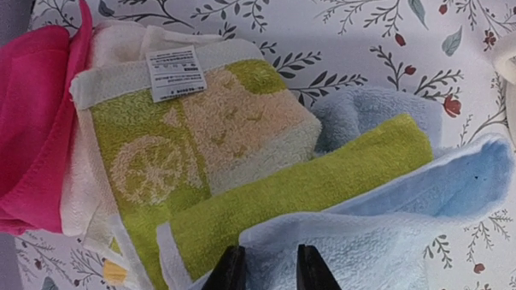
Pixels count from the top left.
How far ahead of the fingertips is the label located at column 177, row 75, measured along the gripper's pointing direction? 3.3 inches.
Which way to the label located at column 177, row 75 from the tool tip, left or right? Left.
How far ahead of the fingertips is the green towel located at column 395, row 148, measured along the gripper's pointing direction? 1.6 inches.
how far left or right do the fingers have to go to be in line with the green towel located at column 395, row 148 Right 2.2 inches.
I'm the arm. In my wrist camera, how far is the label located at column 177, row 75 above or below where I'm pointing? Up 1.5 inches.
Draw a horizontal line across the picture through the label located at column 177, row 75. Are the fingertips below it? Yes.
